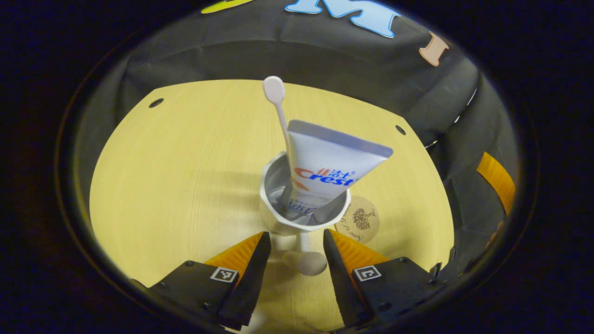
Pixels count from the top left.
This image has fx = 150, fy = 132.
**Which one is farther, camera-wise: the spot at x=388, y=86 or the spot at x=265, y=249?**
Between the spot at x=388, y=86 and the spot at x=265, y=249, the object deeper in the scene is the spot at x=388, y=86.

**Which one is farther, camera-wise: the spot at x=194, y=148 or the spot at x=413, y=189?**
Between the spot at x=194, y=148 and the spot at x=413, y=189, the object deeper in the scene is the spot at x=413, y=189.

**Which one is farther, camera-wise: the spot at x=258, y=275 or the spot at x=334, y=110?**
Between the spot at x=258, y=275 and the spot at x=334, y=110, the object deeper in the scene is the spot at x=334, y=110.

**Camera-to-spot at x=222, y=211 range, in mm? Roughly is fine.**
Along the camera's viewing axis, the spot at x=222, y=211 is 180 millimetres out.

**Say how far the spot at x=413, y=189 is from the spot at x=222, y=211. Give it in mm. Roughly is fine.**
In the real scene, the spot at x=413, y=189 and the spot at x=222, y=211 are separated by 428 millimetres, point to point.

